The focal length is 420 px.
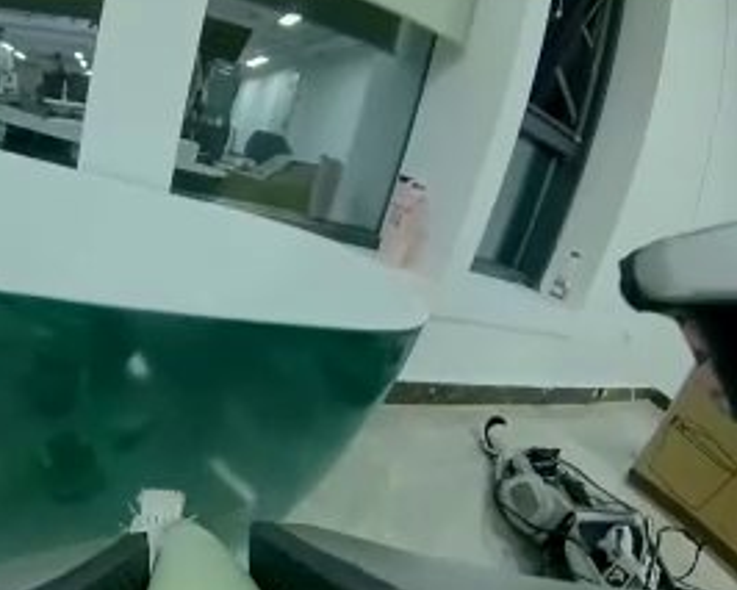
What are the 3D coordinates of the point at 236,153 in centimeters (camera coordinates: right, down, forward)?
(-37.1, -43.2, 117.9)

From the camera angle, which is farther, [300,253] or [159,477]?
[300,253]

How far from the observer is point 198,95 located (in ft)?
3.39

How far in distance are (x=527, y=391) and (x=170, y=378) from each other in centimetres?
171.2

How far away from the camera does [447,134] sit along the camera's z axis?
1.30 metres

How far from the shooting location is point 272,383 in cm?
37.1

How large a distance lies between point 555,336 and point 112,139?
168.8cm

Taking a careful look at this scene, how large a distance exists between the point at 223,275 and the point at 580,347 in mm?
1651

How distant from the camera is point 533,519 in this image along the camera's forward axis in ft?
3.25

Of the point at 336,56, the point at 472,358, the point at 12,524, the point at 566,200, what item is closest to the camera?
the point at 12,524

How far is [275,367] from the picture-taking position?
36.2 cm

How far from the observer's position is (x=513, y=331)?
1.57m

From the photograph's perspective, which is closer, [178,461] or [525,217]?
[178,461]

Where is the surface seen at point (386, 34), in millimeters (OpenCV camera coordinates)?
(103, -822, 1270)

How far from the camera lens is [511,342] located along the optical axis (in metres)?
1.59

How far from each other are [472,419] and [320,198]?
0.93m

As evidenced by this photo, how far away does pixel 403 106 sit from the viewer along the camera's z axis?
1.41m

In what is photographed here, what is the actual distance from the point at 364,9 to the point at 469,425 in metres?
1.37

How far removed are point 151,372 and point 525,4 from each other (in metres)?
1.34

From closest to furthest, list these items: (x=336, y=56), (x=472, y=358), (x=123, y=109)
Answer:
1. (x=123, y=109)
2. (x=336, y=56)
3. (x=472, y=358)

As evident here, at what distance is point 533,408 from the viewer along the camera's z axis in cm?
178.4

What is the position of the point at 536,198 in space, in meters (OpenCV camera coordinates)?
(0.772, -0.432, 1.973)

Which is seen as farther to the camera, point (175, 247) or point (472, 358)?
point (472, 358)
